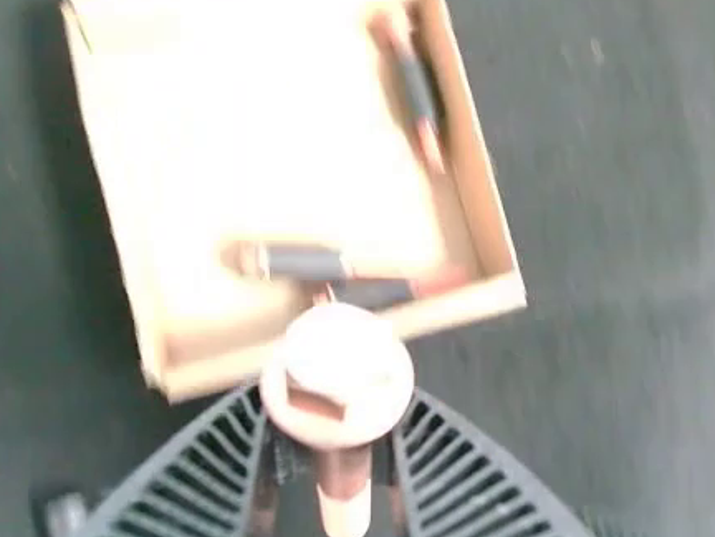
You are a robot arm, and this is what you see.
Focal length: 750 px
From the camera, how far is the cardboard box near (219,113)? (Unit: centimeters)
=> 35.8cm
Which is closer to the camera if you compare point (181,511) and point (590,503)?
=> point (181,511)
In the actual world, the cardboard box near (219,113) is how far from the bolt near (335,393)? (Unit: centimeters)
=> 27.8cm
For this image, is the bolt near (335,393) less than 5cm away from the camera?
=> nope
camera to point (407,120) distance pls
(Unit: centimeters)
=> 36.8cm
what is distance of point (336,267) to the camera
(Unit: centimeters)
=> 33.2cm
